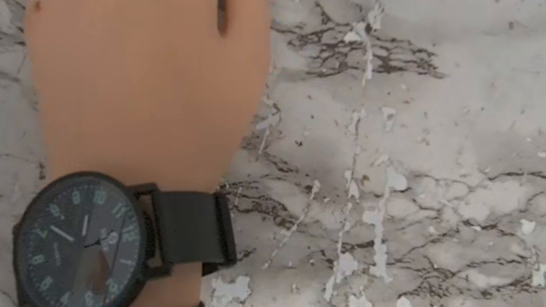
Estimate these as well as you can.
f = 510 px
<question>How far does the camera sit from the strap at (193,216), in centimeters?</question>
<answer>15.4 cm.</answer>
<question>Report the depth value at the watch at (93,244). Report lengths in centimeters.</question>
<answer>14.1 cm.</answer>
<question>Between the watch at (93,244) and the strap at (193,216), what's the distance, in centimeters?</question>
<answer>3.1 cm.</answer>
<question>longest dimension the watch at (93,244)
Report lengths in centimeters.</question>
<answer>6.6 cm.</answer>
